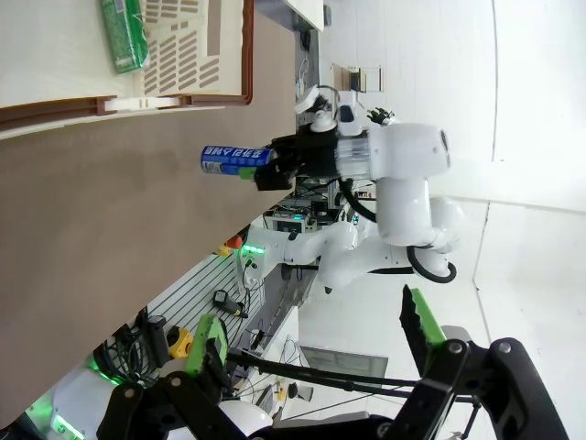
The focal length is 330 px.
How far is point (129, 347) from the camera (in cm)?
62.8
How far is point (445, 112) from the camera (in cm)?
389.7
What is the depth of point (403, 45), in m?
3.720
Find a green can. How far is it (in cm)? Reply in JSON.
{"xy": [124, 32], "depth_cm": 35.2}
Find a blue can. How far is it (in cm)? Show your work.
Pixel: (233, 159)
Edges: (236, 175), (237, 147)
Size in pixels = √((237 - 236)² + (175 - 147)²) = 28 px
True size ≈ 5.1 cm
Distance = focal length × true size / size in pixels = 330 × 5.1 / 28 = 60.1 cm
